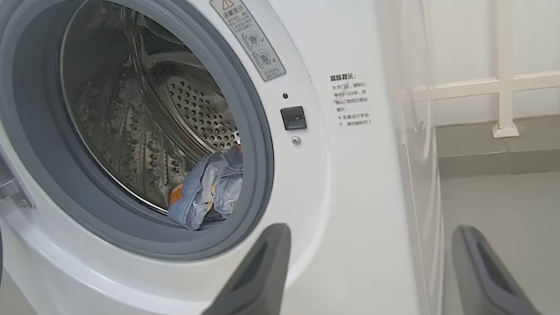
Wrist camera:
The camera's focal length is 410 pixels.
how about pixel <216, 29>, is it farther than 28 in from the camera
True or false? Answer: False.
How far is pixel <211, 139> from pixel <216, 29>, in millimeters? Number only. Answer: 510
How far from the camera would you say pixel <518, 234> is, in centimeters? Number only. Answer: 85.1
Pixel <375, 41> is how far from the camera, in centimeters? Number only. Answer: 32.7
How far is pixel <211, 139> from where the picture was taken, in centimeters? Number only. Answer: 89.6
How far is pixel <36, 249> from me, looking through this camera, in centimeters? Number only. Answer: 60.2
